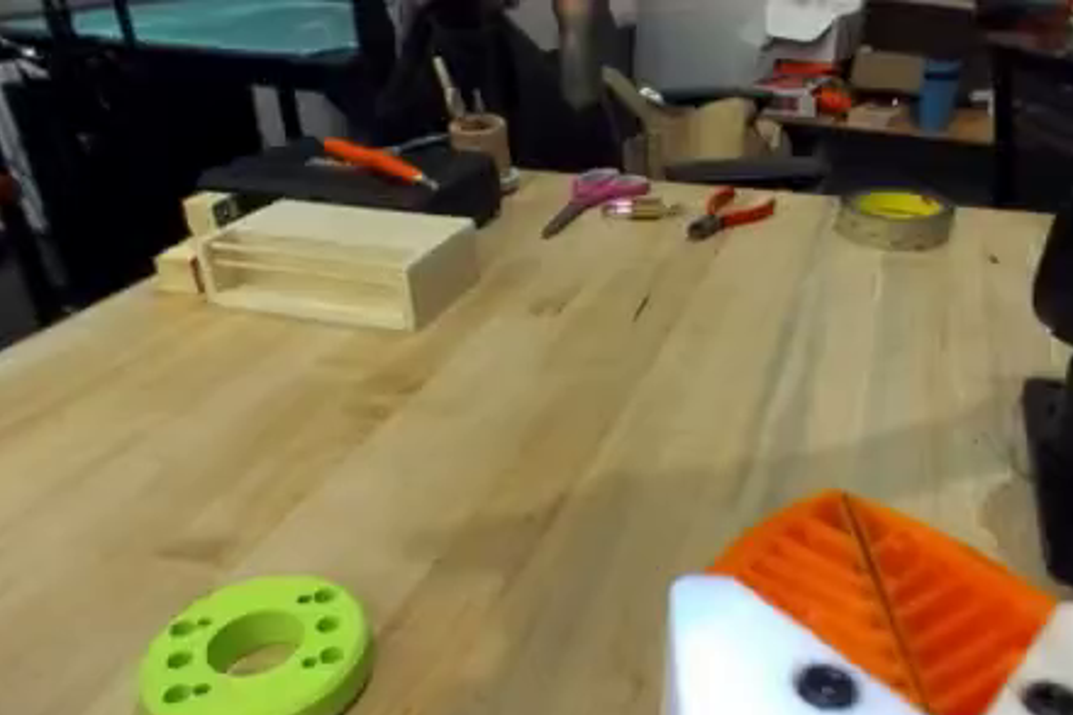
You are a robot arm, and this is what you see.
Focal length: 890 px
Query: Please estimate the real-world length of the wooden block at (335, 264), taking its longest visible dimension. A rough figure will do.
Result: 8 inches
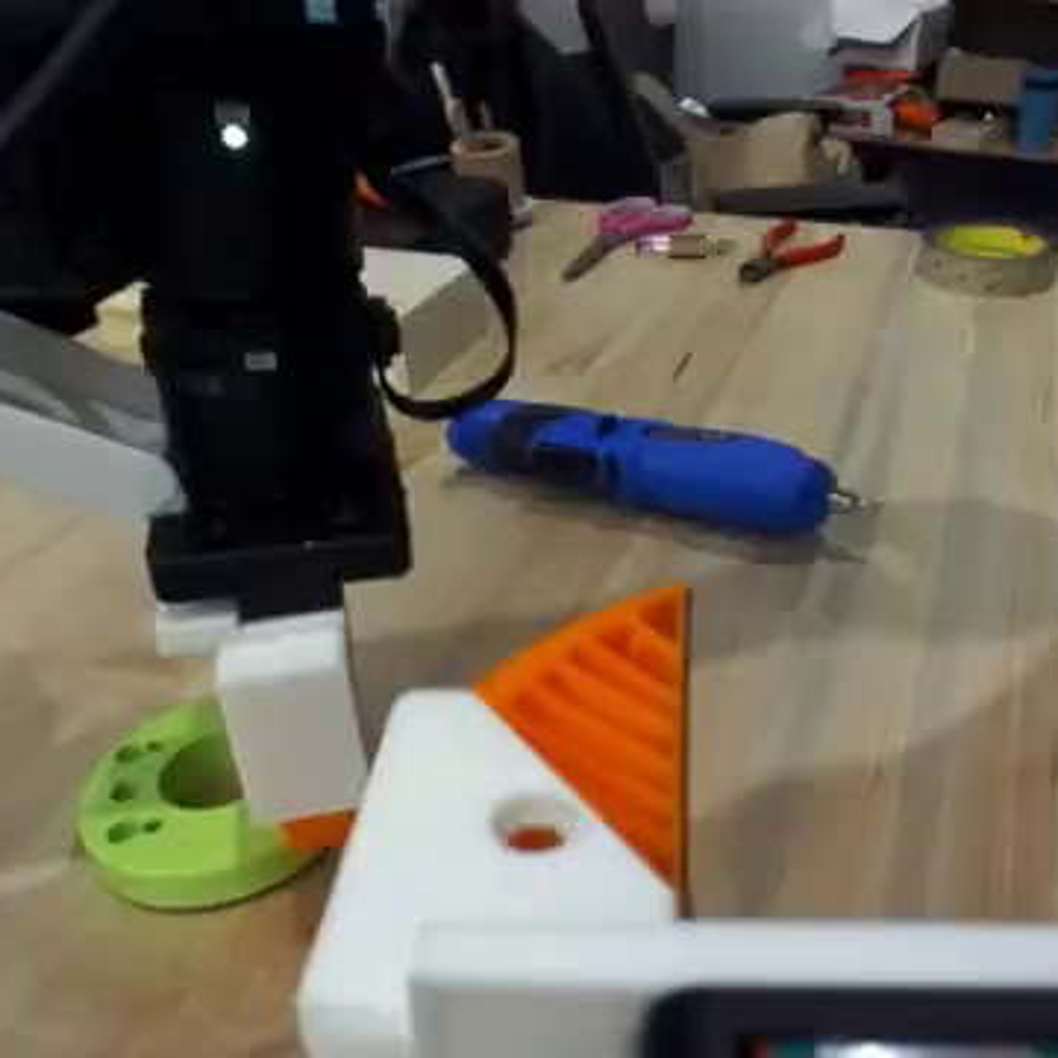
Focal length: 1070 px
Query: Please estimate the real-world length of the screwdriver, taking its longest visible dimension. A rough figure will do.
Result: 8 inches
